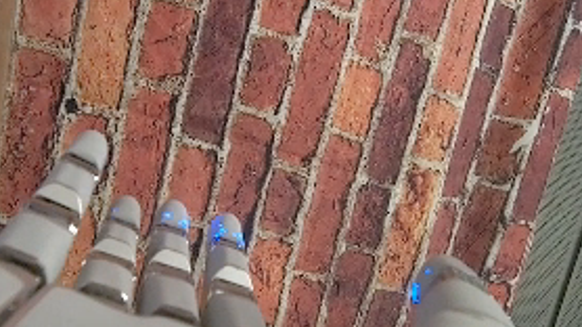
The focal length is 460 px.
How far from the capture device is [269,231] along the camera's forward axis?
64.5cm

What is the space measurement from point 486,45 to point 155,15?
48.0cm

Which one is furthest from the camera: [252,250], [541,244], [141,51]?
[541,244]

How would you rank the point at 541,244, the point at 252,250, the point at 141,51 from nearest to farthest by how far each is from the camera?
the point at 141,51 → the point at 252,250 → the point at 541,244

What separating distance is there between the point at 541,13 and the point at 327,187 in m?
0.403

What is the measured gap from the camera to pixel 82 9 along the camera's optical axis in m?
0.524

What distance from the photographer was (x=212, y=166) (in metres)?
0.604

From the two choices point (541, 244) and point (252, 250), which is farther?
point (541, 244)

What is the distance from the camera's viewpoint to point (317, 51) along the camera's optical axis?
64.0cm

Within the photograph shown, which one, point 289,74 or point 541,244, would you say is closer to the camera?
point 289,74

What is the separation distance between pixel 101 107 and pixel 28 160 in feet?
0.345

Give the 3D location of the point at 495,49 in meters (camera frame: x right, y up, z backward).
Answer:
(0.289, 0.150, -0.755)

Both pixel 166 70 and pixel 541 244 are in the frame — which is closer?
pixel 166 70

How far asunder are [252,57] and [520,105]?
16.94 inches

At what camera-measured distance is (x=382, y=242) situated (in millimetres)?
719

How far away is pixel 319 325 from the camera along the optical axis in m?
0.696

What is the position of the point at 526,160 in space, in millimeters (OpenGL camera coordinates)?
(350, 0, -780)

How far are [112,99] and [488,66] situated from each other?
1.791 ft

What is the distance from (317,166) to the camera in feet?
2.168

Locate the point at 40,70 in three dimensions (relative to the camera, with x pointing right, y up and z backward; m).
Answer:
(-0.294, 0.101, -0.515)

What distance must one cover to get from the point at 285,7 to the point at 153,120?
21.4 cm

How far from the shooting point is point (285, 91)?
0.629 m

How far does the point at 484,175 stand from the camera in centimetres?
78.4
